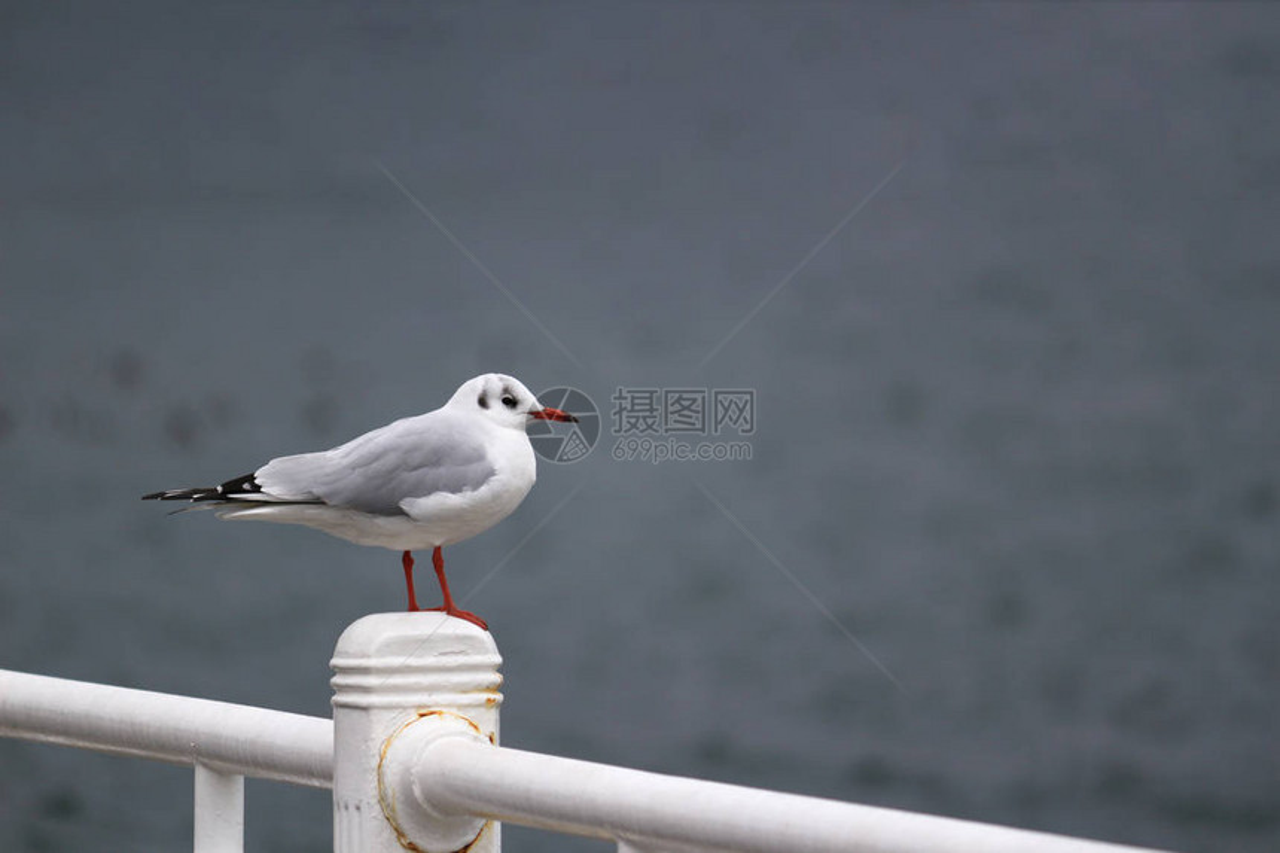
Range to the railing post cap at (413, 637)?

I'd estimate 178.2 cm.

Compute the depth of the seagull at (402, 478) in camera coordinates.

It's about 185.2 cm away.

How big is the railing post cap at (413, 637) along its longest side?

Estimated 11.6 cm.

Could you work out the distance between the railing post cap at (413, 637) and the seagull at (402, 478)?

The distance is about 13.8 cm.

